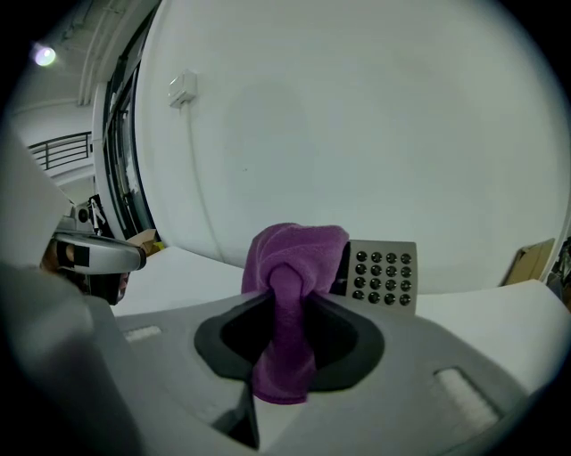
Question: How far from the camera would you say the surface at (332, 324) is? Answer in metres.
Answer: ~0.068 m.

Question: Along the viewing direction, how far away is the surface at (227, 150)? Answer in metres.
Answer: ~0.269 m.

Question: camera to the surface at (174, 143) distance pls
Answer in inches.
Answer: ~12.0 in.

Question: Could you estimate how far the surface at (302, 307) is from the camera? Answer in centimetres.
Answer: ~9.4 cm.

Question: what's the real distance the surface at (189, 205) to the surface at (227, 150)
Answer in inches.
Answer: ~8.8 in.

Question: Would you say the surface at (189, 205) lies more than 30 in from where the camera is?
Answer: No.

